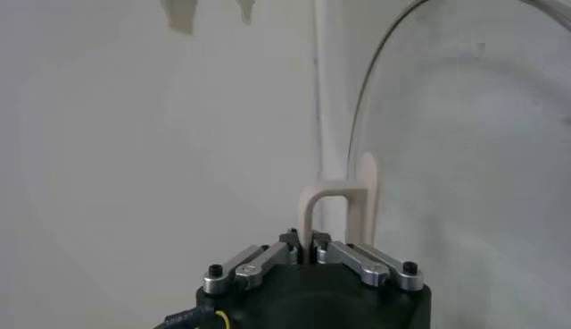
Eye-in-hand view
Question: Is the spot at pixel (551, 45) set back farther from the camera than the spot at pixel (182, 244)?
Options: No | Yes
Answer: No

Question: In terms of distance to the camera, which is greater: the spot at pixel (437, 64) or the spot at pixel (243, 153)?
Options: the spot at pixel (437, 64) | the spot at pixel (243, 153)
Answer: the spot at pixel (243, 153)

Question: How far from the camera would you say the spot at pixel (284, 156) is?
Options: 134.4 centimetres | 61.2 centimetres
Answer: 61.2 centimetres

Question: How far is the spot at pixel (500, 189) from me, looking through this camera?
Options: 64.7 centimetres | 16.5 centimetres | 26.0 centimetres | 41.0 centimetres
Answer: 16.5 centimetres

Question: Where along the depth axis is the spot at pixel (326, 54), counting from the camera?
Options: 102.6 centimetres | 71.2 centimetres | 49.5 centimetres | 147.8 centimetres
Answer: 49.5 centimetres

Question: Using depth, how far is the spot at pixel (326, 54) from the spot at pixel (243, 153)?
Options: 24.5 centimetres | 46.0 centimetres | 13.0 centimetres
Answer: 24.5 centimetres

